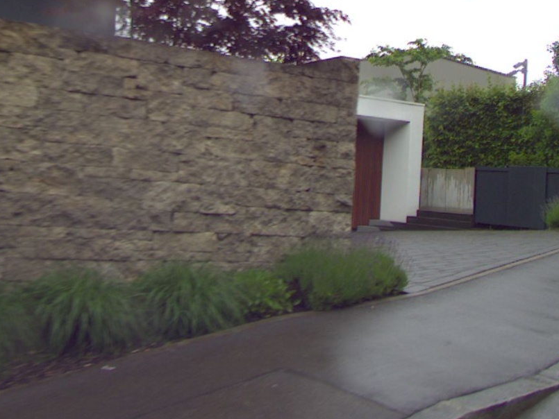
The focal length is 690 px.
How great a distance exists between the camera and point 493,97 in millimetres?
17532

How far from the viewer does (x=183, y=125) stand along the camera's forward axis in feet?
17.9

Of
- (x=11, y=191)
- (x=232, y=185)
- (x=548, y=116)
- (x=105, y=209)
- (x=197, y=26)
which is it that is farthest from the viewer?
(x=548, y=116)

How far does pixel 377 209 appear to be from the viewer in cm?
1717

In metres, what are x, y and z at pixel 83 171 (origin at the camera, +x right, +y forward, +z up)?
(-1.47, 5.04, 0.27)

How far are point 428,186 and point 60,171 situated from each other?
577 inches

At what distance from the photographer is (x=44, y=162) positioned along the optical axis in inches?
191

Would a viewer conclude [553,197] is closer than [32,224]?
No

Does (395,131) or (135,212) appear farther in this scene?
(395,131)

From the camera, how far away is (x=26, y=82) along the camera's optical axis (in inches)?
188

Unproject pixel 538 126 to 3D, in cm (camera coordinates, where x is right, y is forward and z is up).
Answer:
(574, 1633, 183)

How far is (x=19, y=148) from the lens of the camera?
4779 millimetres

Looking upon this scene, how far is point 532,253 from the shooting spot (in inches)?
342

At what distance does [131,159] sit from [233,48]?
2.15 meters

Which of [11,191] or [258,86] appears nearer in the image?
[11,191]

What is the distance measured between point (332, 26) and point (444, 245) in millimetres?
4047

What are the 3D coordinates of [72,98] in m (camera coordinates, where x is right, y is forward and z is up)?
(-1.54, 4.93, 0.79)

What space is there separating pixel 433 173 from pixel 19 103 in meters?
14.9

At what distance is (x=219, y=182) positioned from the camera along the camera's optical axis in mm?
5661

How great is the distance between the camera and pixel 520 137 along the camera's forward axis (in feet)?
56.2

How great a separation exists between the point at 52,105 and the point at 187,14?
104 inches

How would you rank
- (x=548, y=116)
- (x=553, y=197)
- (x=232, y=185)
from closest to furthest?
1. (x=232, y=185)
2. (x=553, y=197)
3. (x=548, y=116)

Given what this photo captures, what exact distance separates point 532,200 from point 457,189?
364 cm
